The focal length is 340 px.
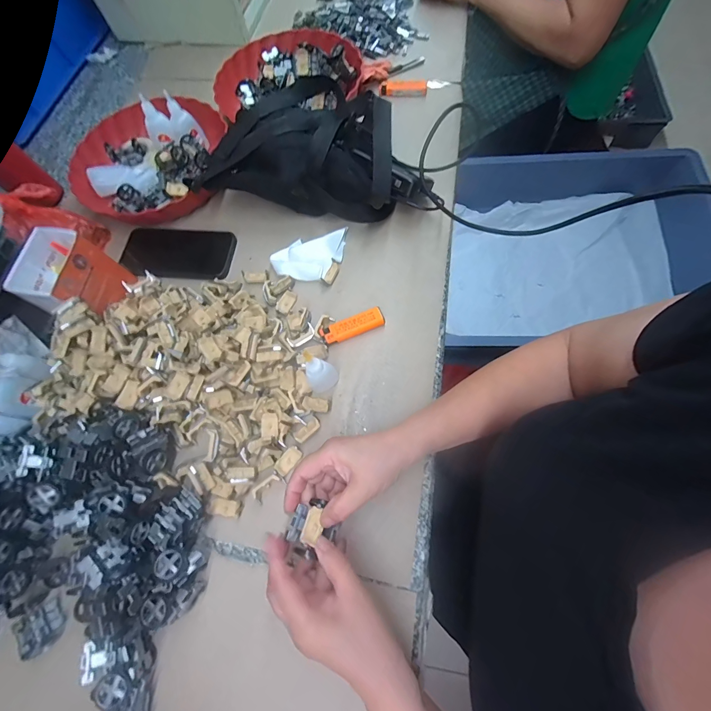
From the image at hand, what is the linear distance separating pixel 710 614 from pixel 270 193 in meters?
0.53

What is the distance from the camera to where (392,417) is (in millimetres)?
388

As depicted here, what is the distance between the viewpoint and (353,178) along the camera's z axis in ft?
1.43

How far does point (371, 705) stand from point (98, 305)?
51.0cm

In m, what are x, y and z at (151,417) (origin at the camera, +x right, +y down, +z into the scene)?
(-0.232, 0.071, 0.383)

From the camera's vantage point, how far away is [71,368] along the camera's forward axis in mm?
399

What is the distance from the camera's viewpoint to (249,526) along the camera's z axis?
371 millimetres

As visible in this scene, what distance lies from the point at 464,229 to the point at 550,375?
0.56 m

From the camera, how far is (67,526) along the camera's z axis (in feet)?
1.17

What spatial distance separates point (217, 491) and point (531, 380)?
346 millimetres

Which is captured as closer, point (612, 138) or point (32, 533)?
point (32, 533)

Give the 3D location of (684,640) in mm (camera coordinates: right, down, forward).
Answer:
(129, 112, 132)

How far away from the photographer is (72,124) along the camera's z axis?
2.146 ft

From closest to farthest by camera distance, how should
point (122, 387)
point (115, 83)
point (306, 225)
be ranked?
1. point (122, 387)
2. point (306, 225)
3. point (115, 83)

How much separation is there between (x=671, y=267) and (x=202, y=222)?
0.88 metres

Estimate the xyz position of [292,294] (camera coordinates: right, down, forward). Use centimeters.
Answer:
(-8.4, -8.1, 44.8)

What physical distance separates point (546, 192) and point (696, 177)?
25.2 centimetres

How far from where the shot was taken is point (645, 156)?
657mm

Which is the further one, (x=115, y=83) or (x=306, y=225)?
(x=115, y=83)

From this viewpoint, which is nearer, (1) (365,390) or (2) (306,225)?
(1) (365,390)

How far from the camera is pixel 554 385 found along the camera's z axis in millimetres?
310

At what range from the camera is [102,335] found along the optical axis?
1.297 feet

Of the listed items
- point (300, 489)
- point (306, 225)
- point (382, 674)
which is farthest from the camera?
point (306, 225)
